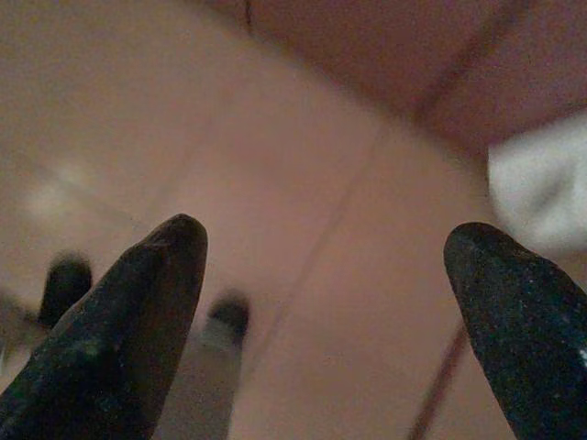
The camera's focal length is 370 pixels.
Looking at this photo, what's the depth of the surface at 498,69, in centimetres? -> roughly 47.4 centimetres
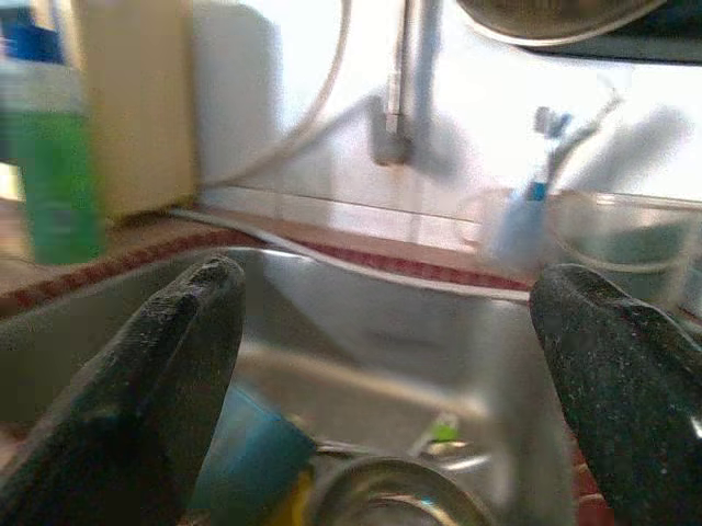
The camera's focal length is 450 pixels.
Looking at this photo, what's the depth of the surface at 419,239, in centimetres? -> roughly 52.9 centimetres
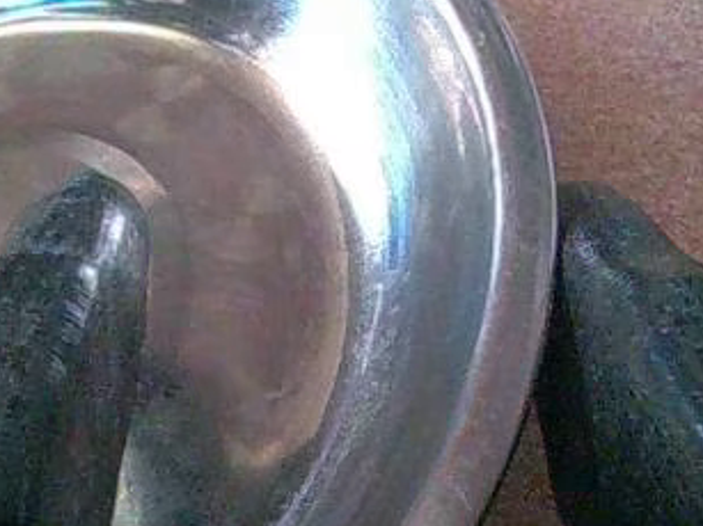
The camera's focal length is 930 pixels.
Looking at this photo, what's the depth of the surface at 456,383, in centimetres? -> roughly 7.9 centimetres
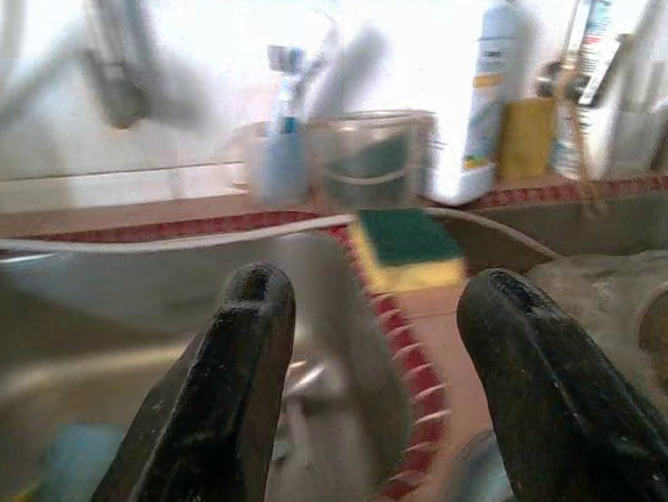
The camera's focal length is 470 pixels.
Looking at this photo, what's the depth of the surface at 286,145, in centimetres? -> roughly 45.4 centimetres
